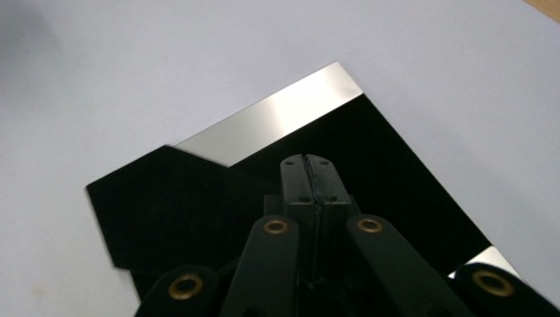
Operator: What's the range from the camera to the plate at pixel column 395, row 172?
Robot: Around 158 mm
Operator: What's the range from the camera to the surface at column 160, row 168?
Robot: Around 163 mm
Operator: What's the range from the camera to the surface at column 86, row 258?
Robot: Around 150 mm
Operator: What's the range from the camera to the surface at column 272, row 23?
Robot: Around 200 mm
Operator: What's the range from the camera to the surface at column 412, row 41?
Robot: Around 190 mm
Operator: What's the range from the camera to the surface at column 316, row 225?
Robot: Around 77 mm
Operator: how far apart the plate at pixel column 395, row 172 and the surface at column 316, row 225
Robot: Around 98 mm
